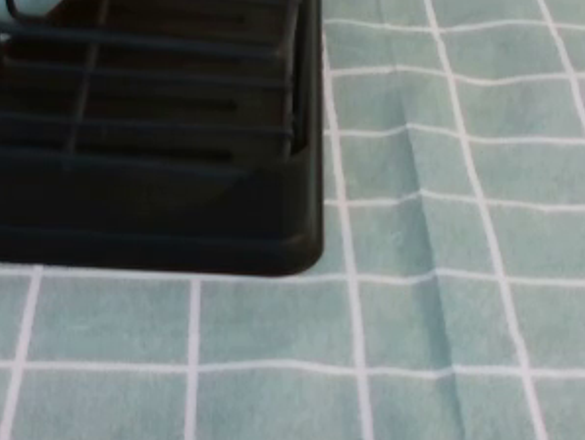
Check if the spot at <350, 403> is closer to camera than the spot at <122, 110>. True or false?
Answer: true
What is the direct line distance between the spot at <350, 403> and the spot at <71, 213>?
Answer: around 10.4 centimetres
How far is the spot at <73, 295> from me, looking through this camera?
Answer: around 36.0 centimetres
Where along the depth axis is the spot at <71, 213>, counting from the camera?
Answer: around 36.4 centimetres
Tell me the distance from the viewpoint to the spot at <44, 268>.
Answer: around 36.9 centimetres
depth of the spot at <401, 183>
Answer: around 42.0 centimetres
